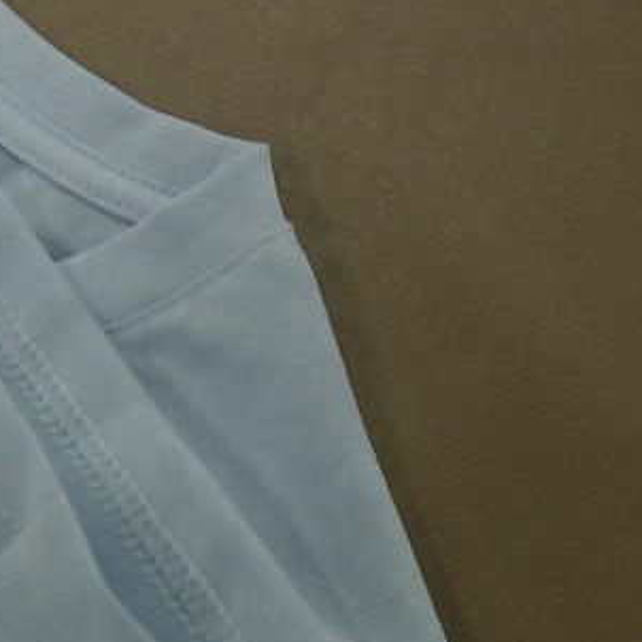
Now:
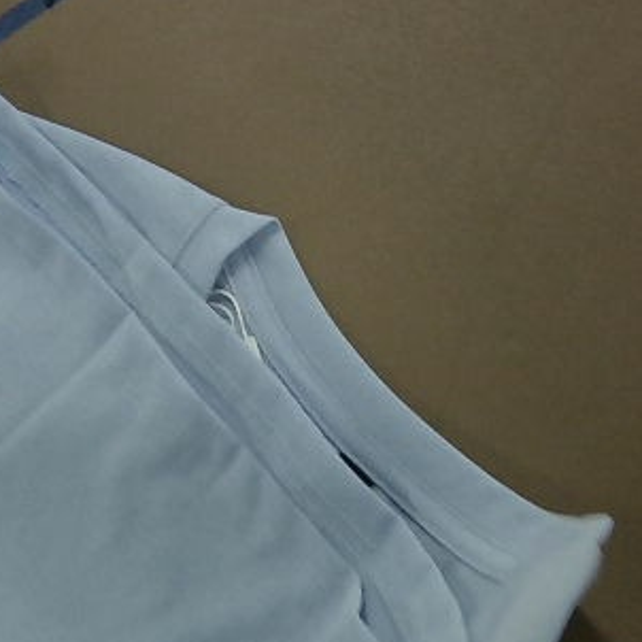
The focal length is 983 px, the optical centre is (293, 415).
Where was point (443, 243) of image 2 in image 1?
[238, 82]
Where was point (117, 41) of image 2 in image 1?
out of view
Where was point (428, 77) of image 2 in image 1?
out of view
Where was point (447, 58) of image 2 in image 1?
out of view
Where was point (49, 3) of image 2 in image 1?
out of view
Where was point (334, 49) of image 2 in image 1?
out of view
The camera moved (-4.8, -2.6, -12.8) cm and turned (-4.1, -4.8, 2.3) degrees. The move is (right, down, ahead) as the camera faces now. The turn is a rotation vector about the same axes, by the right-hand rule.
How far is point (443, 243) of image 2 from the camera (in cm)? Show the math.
Same point in image 1: (238, 82)
Lens distortion: small
With the camera's turn undone = (238, 82) rotated by (4.1, 4.8, -2.3) degrees = (305, 3)
Parallax in y = 3 - 243 = -240 px
Pixels from centre = 3 - 415 = -412 px
Depth = (focal length * move down - pixels from centre * move ahead) / parallax = (983 * (-2.6) - (-412) * (-12.8)) / (-240) = (-2555.8 - 5273.6) / (-240) = -7829.4 / (-240) = 32.6 cm
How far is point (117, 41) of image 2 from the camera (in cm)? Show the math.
Same point in image 1: out of view, so can't triangulate
Depth: about 37.3 cm
